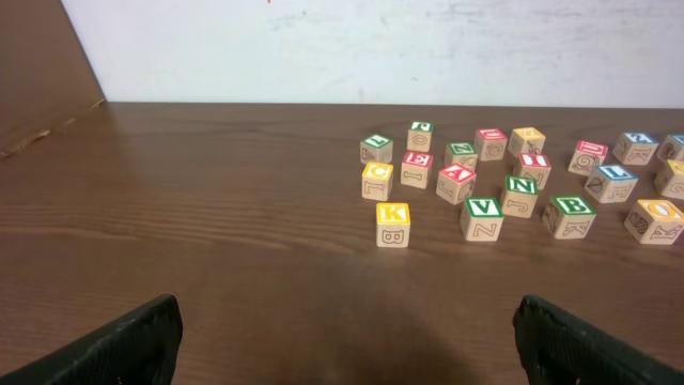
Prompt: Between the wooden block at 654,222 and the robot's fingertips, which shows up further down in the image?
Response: the robot's fingertips

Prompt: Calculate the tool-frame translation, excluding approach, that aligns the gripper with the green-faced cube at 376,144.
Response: right by 0.039 metres, down by 0.063 metres

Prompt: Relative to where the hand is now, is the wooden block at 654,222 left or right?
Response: right

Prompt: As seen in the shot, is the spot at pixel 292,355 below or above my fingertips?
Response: below

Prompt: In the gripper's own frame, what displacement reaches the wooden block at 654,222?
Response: right by 0.277 metres, down by 0.087 metres, forward by 0.193 metres

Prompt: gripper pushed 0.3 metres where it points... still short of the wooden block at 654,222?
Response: no

